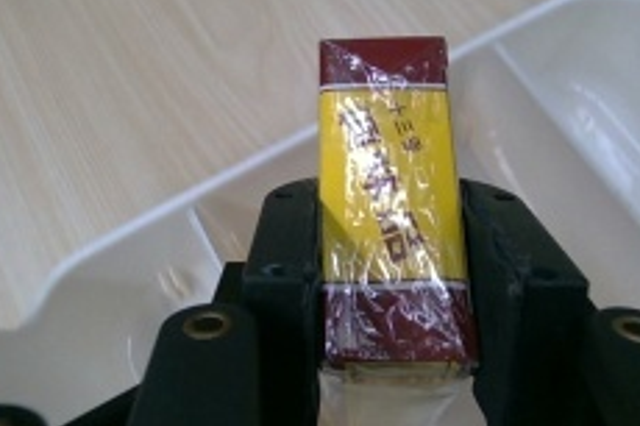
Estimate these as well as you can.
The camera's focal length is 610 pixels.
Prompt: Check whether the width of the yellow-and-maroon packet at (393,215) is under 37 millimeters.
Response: yes

